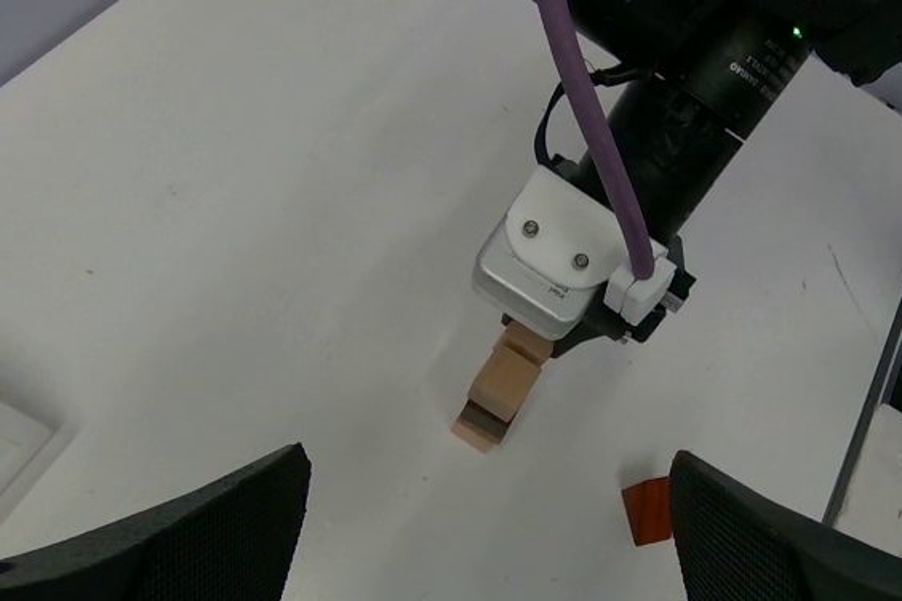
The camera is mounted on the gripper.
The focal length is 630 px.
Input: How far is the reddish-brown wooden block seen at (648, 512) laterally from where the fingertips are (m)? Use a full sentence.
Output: The lateral shift required before the jaws line up with the reddish-brown wooden block seen at (648, 512) is 0.101 m to the right.
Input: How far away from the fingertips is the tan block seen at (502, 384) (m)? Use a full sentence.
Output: Right now, the tan block seen at (502, 384) is 0.207 m from the gripper tips.
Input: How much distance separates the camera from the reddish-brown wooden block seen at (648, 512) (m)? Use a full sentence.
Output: The reddish-brown wooden block seen at (648, 512) lies at roughly 0.437 m from the camera.
